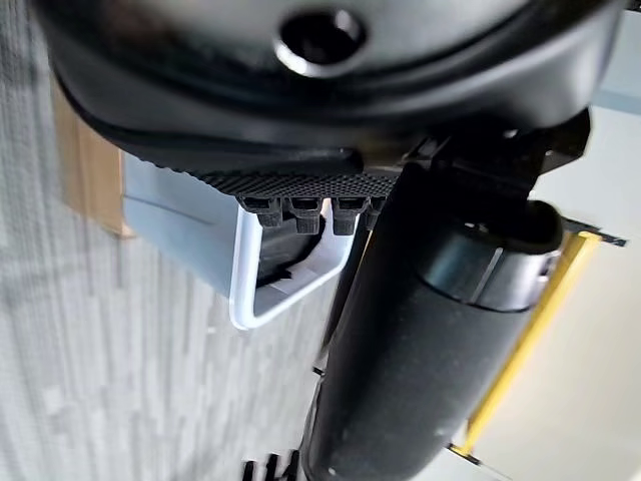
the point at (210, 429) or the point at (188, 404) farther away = The point at (210, 429).
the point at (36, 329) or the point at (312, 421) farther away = The point at (36, 329).
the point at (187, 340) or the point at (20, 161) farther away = The point at (187, 340).
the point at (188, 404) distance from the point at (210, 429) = 0.29 m.
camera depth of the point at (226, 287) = 0.42 m.
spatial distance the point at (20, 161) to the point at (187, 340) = 0.66 m.
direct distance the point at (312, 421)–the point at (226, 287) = 0.35 m.
